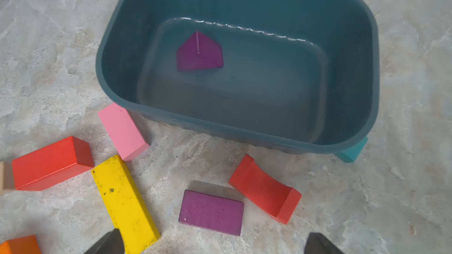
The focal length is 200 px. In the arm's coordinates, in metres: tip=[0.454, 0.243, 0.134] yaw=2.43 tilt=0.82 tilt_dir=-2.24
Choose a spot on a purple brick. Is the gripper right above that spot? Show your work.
Purple brick: at (211, 212)
Spot straight below the gripper: (220, 222)
Gap right in the image ~ -0.009 m
Gap up in the image ~ 0.007 m
Image right, in the arm's axes = (cos(yaw), sin(yaw)) = (cos(2.43), sin(2.43)) = (-0.757, 0.653)
Image up, in the arm's axes = (-sin(yaw), cos(yaw)) = (-0.653, -0.757)
Move = gap right * image right + gap up * image up = -0.009 * (-0.757, 0.653) + 0.007 * (-0.653, -0.757) = (0.002, -0.011) m
Goal = tip + move = (0.454, 0.243) + (0.002, -0.011) = (0.456, 0.232) m
Length of the move = sqrt(0.002**2 + (-0.011)**2) = 0.011 m
Lined up (within 0.02 m)? 0.011 < 0.02, so yes
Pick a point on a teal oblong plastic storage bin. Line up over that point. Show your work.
Teal oblong plastic storage bin: at (290, 97)
Spot straight below the gripper: (220, 222)
Gap right in the image ~ 0.083 m
Gap up in the image ~ 0.126 m
Image right, in the arm's axes = (cos(yaw), sin(yaw)) = (cos(2.43), sin(2.43)) = (-0.757, 0.653)
Image up, in the arm's axes = (-sin(yaw), cos(yaw)) = (-0.653, -0.757)
Move = gap right * image right + gap up * image up = 0.083 * (-0.757, 0.653) + 0.126 * (-0.653, -0.757) = (-0.145, -0.041) m
Goal = tip + move = (0.454, 0.243) + (-0.145, -0.041) = (0.309, 0.202) m
Length of the move = sqrt((-0.145)**2 + (-0.041)**2) = 0.151 m
Lined up before moving (within 0.02 m)? 0.151 >= 0.02, so no
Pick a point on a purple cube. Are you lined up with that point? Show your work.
Purple cube: at (199, 53)
Spot straight below the gripper: (220, 222)
Gap right in the image ~ -0.024 m
Gap up in the image ~ 0.161 m
Image right, in the arm's axes = (cos(yaw), sin(yaw)) = (cos(2.43), sin(2.43)) = (-0.757, 0.653)
Image up, in the arm's axes = (-sin(yaw), cos(yaw)) = (-0.653, -0.757)
Move = gap right * image right + gap up * image up = -0.024 * (-0.757, 0.653) + 0.161 * (-0.653, -0.757) = (-0.087, -0.138) m
Goal = tip + move = (0.454, 0.243) + (-0.087, -0.138) = (0.367, 0.105) m
Length of the move = sqrt((-0.087)**2 + (-0.138)**2) = 0.163 m
Lined up (within 0.02 m)? 0.163 >= 0.02, so no
